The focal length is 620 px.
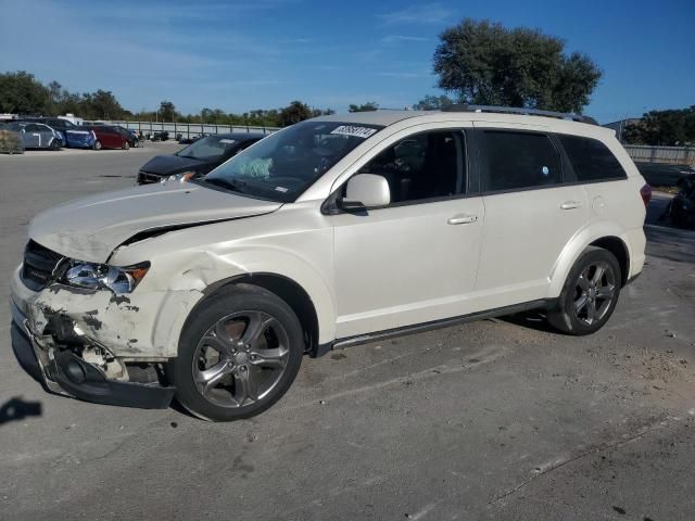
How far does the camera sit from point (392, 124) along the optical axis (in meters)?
4.30

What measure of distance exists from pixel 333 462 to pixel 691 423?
2.35 m

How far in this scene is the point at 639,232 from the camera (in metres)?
5.55

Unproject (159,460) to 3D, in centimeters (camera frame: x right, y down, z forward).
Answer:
(-99, 106, 326)

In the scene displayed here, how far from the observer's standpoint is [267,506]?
2.94m

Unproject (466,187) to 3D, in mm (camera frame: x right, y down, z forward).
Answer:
(858, -529, 4473)

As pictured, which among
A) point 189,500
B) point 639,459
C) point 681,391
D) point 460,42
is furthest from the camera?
point 460,42

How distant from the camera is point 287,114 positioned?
1876 inches

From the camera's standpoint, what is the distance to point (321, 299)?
382cm

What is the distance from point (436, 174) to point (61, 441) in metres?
2.96

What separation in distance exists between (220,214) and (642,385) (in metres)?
3.24

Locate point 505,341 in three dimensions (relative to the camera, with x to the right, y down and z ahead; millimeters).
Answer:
(1346, 689, 5281)

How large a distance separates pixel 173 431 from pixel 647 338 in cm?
418

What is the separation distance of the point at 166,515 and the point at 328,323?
1484 millimetres

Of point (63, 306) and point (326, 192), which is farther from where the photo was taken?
point (326, 192)

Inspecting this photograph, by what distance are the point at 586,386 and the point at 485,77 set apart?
33.5m

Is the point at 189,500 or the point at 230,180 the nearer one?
the point at 189,500

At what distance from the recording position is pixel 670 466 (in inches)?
135

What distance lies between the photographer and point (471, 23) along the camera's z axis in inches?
1412

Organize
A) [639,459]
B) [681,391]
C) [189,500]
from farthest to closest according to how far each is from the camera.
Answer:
[681,391] → [639,459] → [189,500]

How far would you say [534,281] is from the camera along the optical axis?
4.90m

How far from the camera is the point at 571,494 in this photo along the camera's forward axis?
10.2ft

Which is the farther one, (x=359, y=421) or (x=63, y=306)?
(x=359, y=421)
